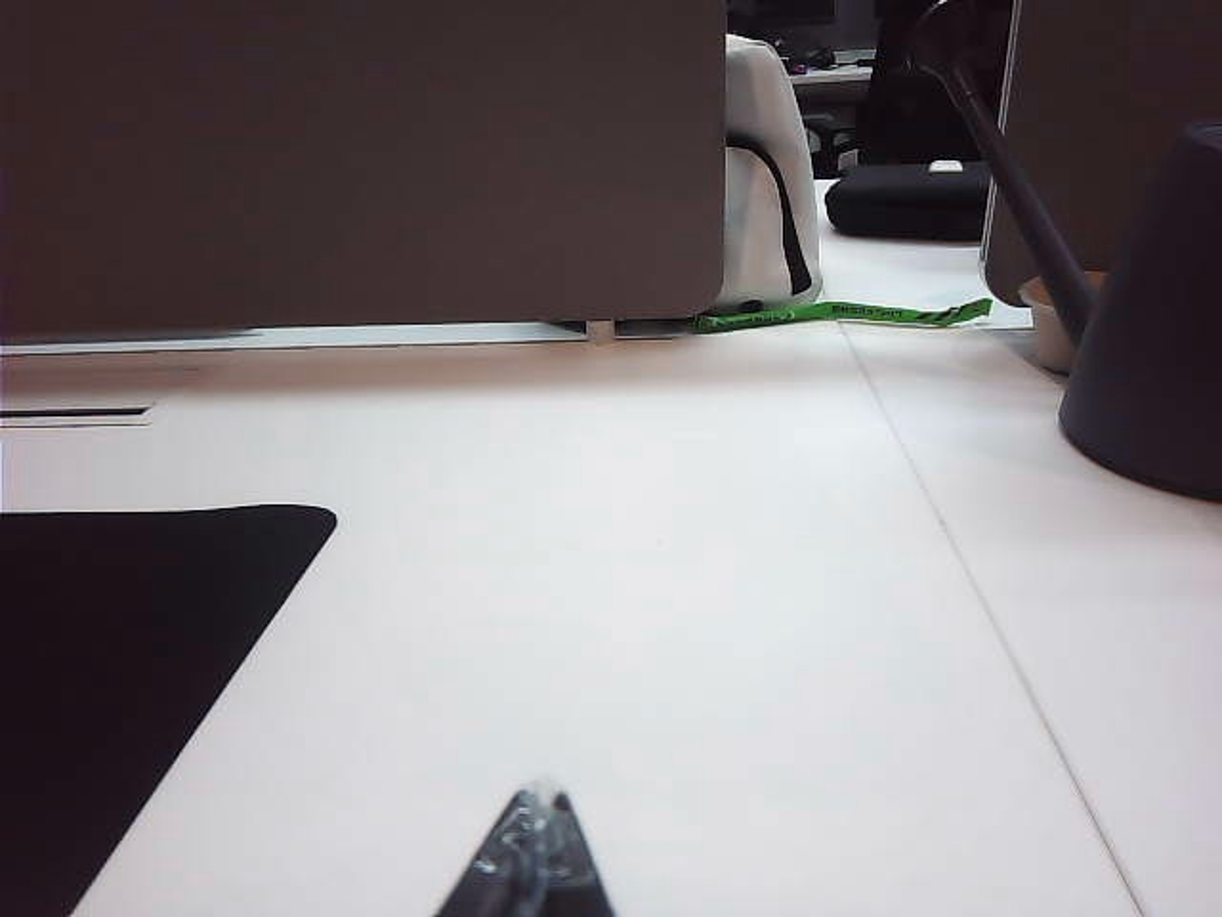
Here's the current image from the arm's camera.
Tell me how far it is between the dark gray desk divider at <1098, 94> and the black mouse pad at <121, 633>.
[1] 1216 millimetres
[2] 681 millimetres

[2] 681 millimetres

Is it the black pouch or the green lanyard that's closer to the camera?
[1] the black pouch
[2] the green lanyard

[2] the green lanyard

